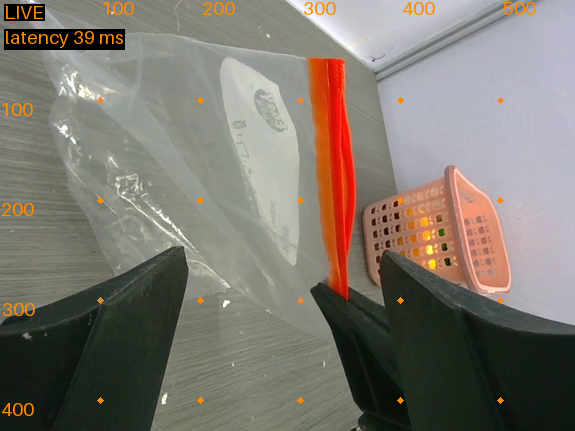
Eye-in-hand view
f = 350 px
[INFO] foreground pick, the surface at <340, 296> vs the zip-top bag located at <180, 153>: surface at <340, 296>
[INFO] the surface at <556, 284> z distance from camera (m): 0.651
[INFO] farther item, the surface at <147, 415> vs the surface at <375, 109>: surface at <375, 109>
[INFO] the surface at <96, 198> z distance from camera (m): 0.300
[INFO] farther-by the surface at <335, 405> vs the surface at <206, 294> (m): 0.112
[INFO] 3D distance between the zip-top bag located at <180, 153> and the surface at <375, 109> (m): 0.577
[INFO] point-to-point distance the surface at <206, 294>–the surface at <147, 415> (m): 0.258
